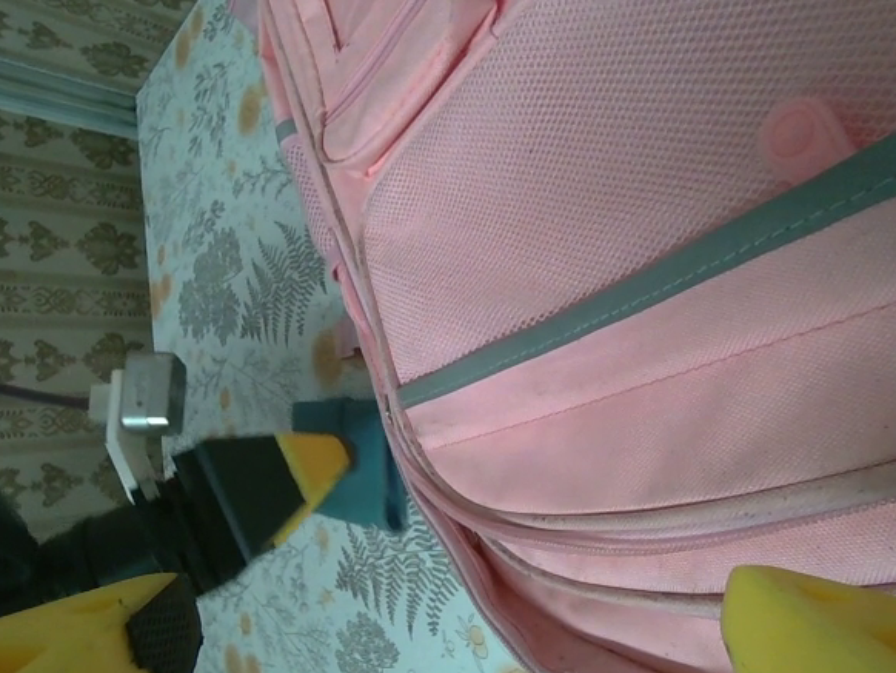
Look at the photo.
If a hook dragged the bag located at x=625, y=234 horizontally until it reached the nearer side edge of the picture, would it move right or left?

right

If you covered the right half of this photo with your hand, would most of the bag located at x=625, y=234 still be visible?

no

